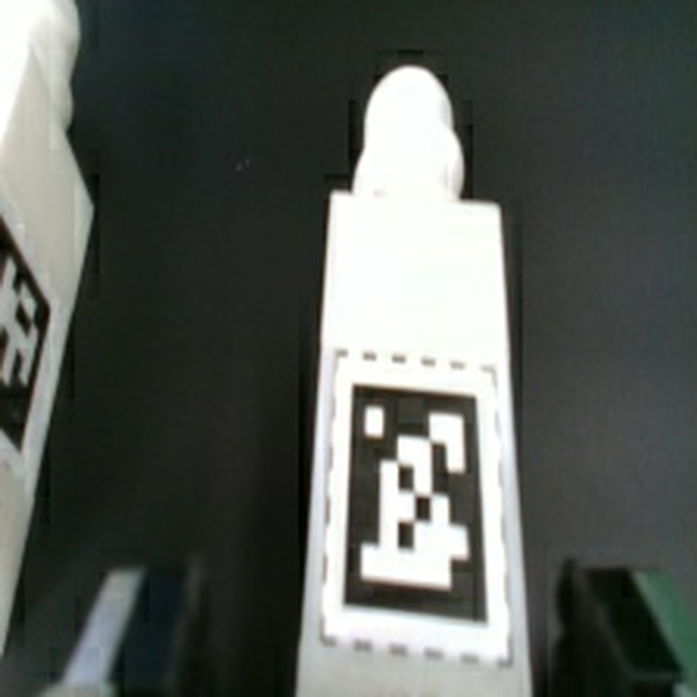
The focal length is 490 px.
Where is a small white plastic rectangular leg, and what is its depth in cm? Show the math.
Pixel: (412, 343)
Opposite edges: (318, 382), (508, 382)
Apparent size = 508 - 318 = 190 px
Real size: about 3.0 cm
Distance = focal length * real size / apparent size = 490 * 3.0 / 190 = 7.7 cm
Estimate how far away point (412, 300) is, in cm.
8.3
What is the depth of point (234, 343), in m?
0.116
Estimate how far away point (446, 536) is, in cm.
6.9
